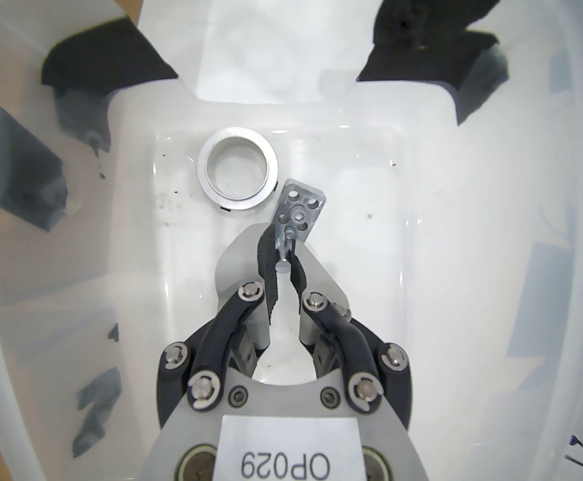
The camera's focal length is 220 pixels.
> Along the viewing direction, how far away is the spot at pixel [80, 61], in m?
About 0.071 m.
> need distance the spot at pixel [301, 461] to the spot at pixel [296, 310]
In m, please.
About 0.104 m.
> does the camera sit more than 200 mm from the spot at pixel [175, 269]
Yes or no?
No.
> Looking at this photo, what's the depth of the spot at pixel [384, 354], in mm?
About 71 mm.
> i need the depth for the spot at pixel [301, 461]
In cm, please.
About 4.7 cm.
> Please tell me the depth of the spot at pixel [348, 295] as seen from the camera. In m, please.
About 0.152 m.
